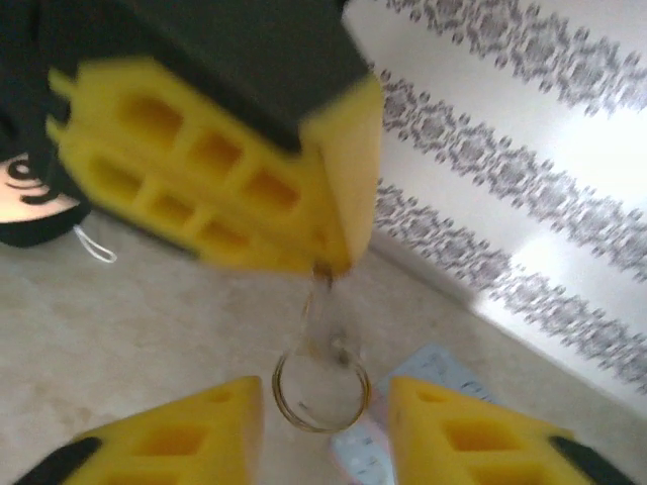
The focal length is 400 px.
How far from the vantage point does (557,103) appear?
1.542 feet

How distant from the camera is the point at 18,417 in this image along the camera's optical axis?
267mm

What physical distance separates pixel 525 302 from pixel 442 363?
0.279m

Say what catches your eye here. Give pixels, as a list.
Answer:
- key (320, 298)

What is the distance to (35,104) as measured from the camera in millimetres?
66

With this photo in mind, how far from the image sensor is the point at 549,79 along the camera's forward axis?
1.521 feet

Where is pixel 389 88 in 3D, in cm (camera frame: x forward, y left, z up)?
(53.6, -8.9, 21.4)

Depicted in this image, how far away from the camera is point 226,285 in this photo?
44.2 centimetres

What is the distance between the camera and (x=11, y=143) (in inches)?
3.01

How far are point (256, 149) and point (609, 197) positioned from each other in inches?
22.05

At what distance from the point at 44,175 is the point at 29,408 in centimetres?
27.7

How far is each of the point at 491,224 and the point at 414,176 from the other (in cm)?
12.7

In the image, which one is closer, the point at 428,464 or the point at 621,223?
the point at 428,464

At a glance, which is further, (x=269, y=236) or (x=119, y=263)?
(x=119, y=263)

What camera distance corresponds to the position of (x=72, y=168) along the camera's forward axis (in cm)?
7.2

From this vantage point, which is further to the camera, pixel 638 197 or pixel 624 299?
pixel 624 299

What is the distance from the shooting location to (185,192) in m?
0.072

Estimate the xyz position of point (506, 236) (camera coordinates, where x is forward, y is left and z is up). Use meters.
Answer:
(0.552, -0.255, 0.014)
